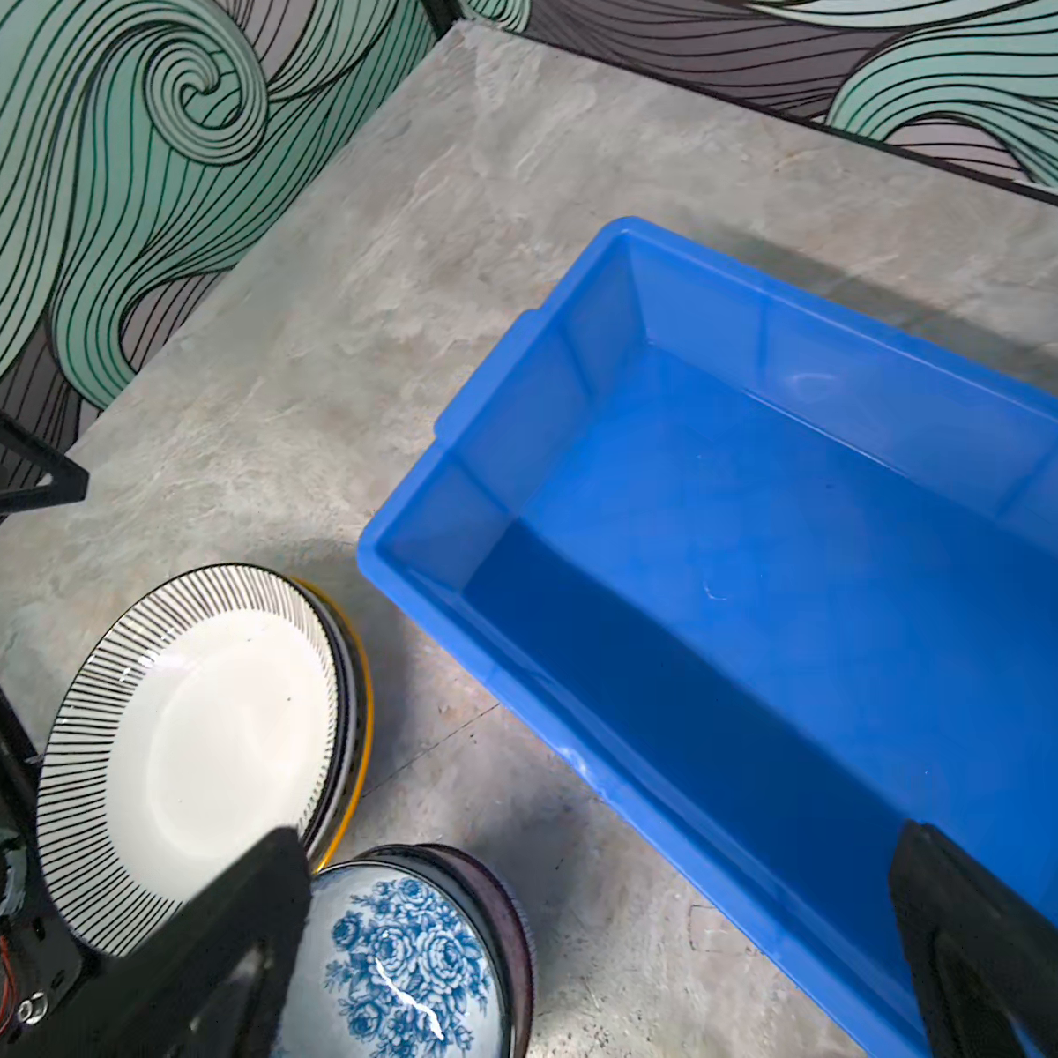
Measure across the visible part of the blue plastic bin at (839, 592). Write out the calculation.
Actual size ≈ 24.3 cm
Edges: (740, 926), (979, 367)
Apparent size = sqrt((979 - 740)^2 + (926 - 367)^2) = 608 px
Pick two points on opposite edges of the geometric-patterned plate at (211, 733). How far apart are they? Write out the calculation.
Actual size ≈ 21.2 cm
Edges: (37, 818), (363, 667)
Apparent size = sqrt((363 - 37)^2 + (818 - 667)^2) = 359 px
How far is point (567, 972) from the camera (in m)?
0.31
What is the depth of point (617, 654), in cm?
35.3
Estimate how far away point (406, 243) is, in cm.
53.2
